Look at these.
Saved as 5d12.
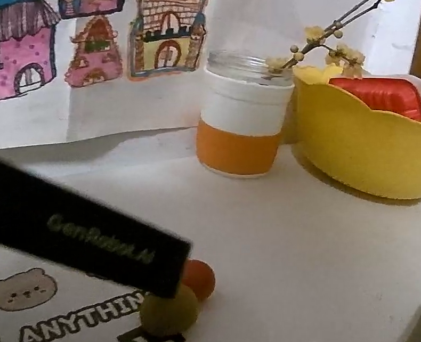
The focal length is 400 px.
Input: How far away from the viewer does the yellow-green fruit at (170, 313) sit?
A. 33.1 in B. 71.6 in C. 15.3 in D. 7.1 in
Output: D. 7.1 in
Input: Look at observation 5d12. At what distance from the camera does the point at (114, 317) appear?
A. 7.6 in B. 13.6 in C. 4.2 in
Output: A. 7.6 in
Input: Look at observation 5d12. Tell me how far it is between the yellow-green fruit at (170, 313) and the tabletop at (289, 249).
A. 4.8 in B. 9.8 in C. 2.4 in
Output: A. 4.8 in
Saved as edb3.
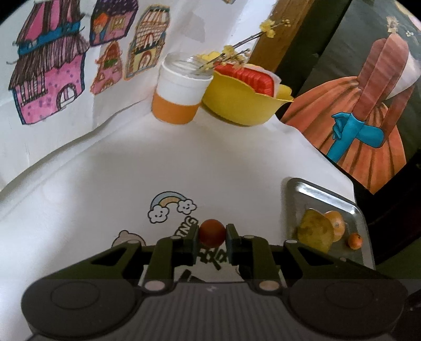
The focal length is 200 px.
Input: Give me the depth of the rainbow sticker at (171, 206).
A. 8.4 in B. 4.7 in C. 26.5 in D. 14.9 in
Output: A. 8.4 in
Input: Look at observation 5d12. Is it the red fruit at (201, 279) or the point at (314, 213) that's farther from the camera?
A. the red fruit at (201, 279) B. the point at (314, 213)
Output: B. the point at (314, 213)
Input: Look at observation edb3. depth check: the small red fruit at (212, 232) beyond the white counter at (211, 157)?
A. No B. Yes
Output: A. No
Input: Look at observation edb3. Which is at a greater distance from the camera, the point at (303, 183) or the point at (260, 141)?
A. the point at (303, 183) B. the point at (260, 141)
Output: B. the point at (260, 141)
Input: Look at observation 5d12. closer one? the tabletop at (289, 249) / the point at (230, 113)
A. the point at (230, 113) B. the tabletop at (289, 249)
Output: B. the tabletop at (289, 249)
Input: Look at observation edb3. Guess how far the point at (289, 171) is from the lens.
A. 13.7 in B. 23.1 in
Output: A. 13.7 in
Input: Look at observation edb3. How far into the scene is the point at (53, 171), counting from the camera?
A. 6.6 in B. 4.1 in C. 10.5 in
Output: A. 6.6 in
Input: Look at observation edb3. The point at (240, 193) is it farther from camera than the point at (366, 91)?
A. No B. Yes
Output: A. No
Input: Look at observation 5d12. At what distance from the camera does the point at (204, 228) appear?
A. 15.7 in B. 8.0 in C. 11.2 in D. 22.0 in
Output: C. 11.2 in
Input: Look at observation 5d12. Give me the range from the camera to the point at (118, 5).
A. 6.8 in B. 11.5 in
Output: B. 11.5 in
